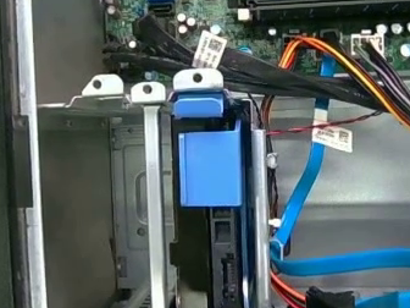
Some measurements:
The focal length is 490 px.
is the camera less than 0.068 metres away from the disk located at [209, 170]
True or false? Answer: false
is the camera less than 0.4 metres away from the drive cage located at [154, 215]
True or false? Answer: true
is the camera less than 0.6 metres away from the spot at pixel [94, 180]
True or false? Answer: true
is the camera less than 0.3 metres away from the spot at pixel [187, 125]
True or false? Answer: true
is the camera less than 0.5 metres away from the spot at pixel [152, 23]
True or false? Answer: true
